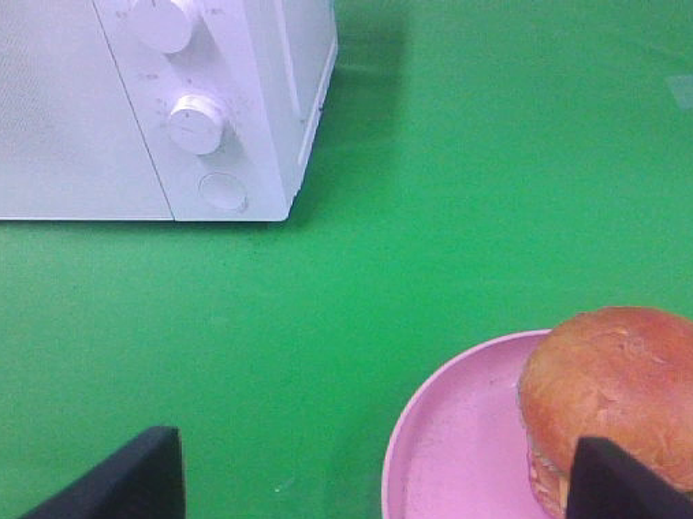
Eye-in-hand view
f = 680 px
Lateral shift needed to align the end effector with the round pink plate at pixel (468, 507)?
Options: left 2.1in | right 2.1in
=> right 2.1in
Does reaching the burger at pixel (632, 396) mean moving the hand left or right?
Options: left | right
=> right
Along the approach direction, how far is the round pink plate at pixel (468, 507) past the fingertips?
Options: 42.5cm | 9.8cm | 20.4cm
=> 20.4cm
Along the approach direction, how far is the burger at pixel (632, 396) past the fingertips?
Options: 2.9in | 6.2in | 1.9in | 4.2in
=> 6.2in
